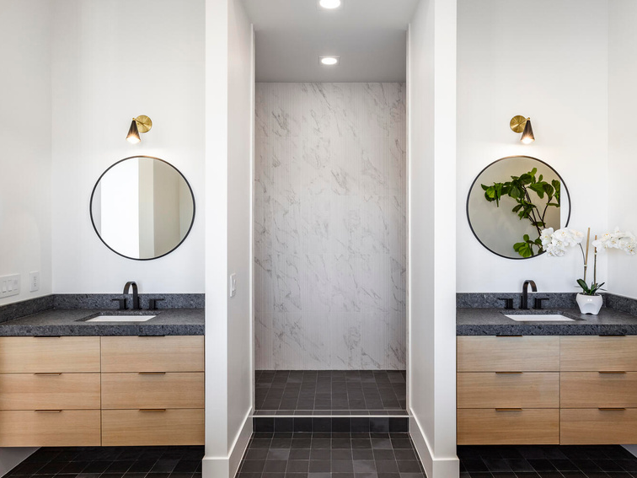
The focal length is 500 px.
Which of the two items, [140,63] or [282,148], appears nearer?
[140,63]

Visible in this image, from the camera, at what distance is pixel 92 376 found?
103 inches

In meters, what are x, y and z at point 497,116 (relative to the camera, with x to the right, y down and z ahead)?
(1.15, -0.78, 3.17)

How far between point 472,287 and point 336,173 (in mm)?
1681

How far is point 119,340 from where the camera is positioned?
8.60 ft

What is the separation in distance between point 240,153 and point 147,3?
121 cm

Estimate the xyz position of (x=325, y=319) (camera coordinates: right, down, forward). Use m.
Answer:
(0.07, 0.70, 4.36)

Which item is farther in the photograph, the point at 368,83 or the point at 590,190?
the point at 368,83

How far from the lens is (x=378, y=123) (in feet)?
14.2

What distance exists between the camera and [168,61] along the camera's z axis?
10.5ft

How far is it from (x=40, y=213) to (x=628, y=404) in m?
3.50

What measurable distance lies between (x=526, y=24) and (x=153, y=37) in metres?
2.38

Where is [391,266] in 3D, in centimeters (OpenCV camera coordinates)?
(64, 24, 434)

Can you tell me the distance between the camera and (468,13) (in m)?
3.19

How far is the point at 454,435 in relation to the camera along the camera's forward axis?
8.27 feet

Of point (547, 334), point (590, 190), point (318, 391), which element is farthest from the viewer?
point (318, 391)

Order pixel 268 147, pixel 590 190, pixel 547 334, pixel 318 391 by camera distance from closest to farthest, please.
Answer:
pixel 547 334, pixel 590 190, pixel 318 391, pixel 268 147

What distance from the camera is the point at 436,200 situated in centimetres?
254

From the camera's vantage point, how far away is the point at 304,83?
14.3ft

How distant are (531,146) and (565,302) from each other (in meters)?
1.02

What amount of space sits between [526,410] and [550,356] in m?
0.31

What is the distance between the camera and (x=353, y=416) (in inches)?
126

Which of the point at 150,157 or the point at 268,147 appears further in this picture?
the point at 268,147
